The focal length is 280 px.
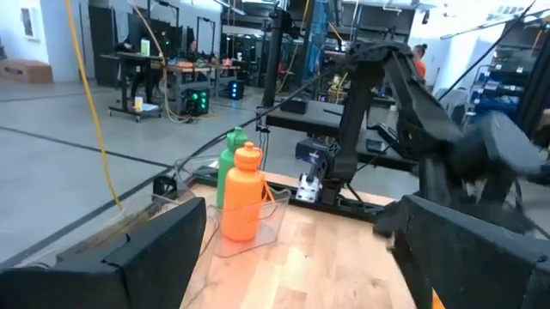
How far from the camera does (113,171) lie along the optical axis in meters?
2.517

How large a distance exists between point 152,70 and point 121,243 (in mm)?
4778

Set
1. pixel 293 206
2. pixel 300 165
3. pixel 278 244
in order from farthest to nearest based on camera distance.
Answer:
1. pixel 300 165
2. pixel 293 206
3. pixel 278 244

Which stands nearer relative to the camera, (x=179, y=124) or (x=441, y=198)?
(x=441, y=198)

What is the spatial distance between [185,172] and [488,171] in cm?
65.0

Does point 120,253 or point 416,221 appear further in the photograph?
point 416,221

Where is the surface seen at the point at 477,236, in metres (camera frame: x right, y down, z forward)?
(0.051, 0.020, 0.071)

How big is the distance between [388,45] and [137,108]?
427.1 cm

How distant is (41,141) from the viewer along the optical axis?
2941 millimetres

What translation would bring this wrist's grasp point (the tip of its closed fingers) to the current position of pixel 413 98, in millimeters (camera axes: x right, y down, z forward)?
(201, -110, 318)

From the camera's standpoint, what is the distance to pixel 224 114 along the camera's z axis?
4.986 meters

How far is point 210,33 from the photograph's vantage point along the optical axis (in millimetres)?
5104

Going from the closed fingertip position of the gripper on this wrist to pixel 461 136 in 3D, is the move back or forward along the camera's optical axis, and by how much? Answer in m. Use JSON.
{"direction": "forward", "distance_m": 0.250}

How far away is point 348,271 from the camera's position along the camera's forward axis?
1.706 feet

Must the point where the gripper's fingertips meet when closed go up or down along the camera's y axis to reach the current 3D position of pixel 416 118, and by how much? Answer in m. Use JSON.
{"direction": "up", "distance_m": 0.074}

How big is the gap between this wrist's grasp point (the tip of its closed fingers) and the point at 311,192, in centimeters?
65.2

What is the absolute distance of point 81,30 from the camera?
4633 mm

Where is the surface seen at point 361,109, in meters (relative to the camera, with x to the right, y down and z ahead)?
(0.189, -0.107, 0.625)

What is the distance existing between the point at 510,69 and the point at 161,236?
577.9 cm

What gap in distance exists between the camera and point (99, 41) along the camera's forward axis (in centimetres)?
458.3

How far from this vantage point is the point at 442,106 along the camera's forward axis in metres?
0.433

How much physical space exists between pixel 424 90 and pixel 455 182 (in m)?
0.166

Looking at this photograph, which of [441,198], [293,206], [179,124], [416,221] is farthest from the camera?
[179,124]

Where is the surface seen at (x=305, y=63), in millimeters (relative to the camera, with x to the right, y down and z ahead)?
(108, -359, 1060)

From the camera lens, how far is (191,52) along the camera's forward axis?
15.904 ft

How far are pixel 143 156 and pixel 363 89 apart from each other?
2794mm
